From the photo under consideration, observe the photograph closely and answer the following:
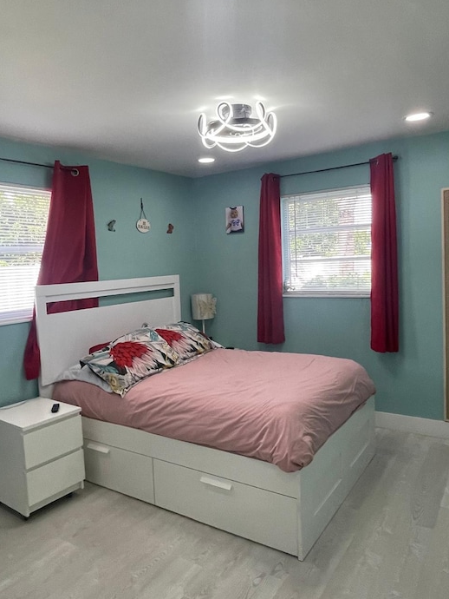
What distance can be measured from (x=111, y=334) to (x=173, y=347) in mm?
576

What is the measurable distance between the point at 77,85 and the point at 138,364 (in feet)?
5.90

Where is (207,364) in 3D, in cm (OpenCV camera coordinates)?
(-13, 51, 347)

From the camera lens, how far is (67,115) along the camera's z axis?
8.72 feet

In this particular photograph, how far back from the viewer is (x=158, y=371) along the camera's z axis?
126 inches

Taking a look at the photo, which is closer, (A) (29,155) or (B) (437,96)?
(B) (437,96)

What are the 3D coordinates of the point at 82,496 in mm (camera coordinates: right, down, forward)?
(-941, 1308, 2896)

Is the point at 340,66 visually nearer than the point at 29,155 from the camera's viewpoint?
Yes

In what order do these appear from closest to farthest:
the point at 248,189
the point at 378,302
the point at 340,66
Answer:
the point at 340,66 → the point at 378,302 → the point at 248,189

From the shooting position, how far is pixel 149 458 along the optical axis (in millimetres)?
2738

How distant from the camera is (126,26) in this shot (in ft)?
5.52

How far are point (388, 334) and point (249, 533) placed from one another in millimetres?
2012

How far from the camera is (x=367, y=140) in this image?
3.58 meters

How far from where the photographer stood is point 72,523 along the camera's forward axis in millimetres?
2602

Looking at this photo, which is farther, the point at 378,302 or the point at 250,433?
the point at 378,302

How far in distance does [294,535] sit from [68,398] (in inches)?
71.2

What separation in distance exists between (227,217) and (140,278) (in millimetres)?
1157

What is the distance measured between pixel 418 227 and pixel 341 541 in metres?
2.45

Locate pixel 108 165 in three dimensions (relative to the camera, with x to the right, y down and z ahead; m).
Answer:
(-1.03, -1.19, 3.85)

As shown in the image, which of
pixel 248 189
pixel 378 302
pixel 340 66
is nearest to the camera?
pixel 340 66

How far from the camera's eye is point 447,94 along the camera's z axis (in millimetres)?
2579

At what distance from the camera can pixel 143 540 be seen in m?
2.41

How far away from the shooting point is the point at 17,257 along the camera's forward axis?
3.13 m
